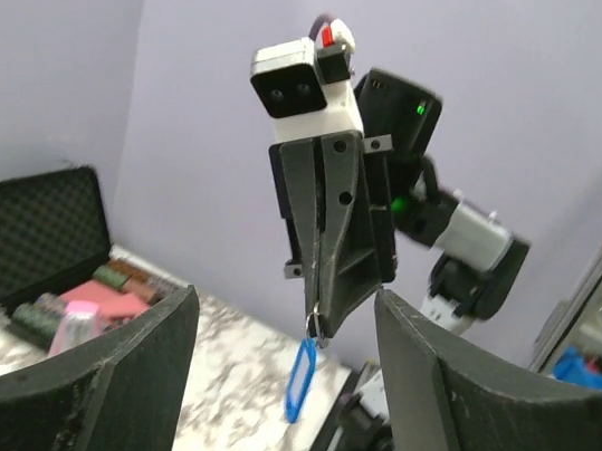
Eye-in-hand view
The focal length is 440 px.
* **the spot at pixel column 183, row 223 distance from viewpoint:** 107.6 centimetres
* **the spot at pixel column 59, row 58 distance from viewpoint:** 84.1 centimetres
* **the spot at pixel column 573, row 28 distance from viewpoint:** 69.7 centimetres
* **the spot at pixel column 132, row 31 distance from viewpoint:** 97.3 centimetres
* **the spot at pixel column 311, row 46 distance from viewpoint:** 26.7 centimetres
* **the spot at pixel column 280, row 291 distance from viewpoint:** 102.2 centimetres
